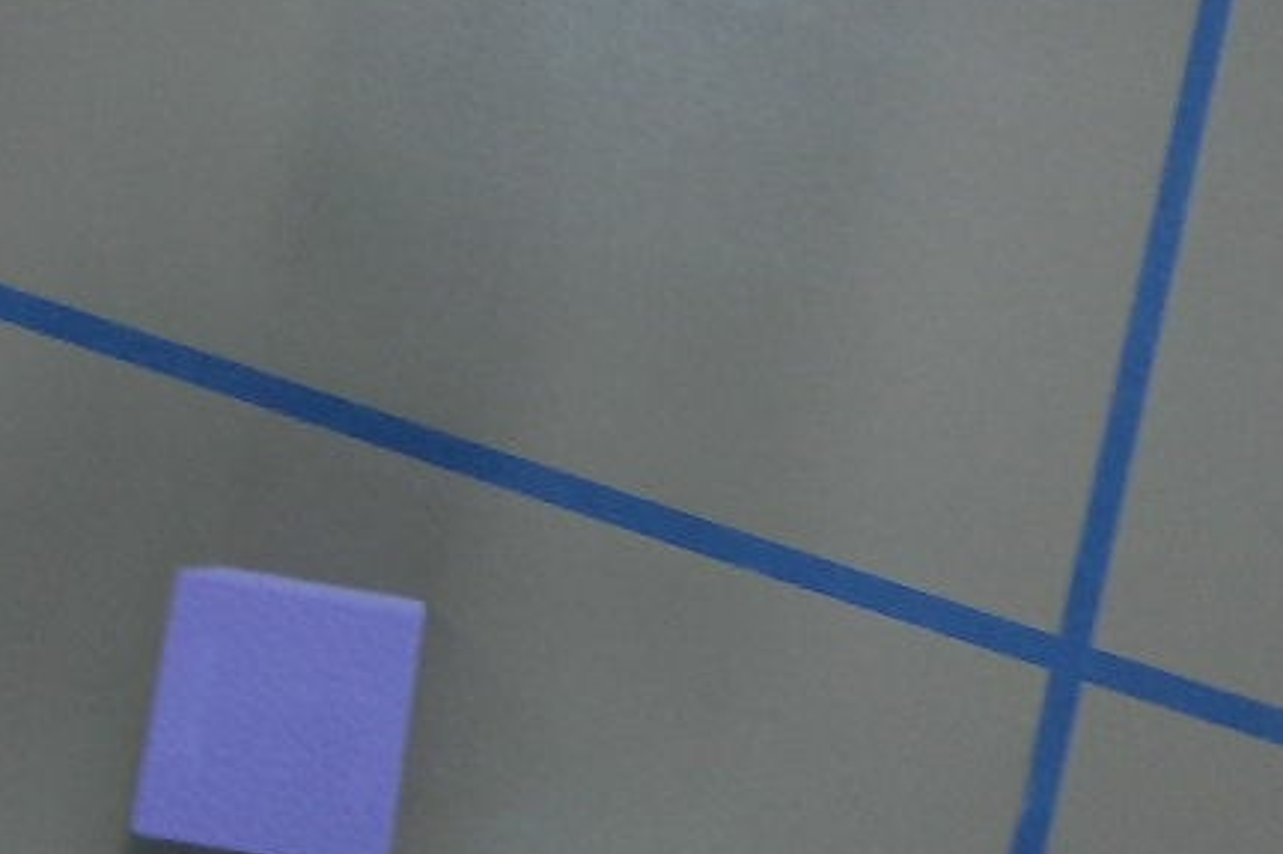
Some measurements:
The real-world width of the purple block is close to 6 cm.
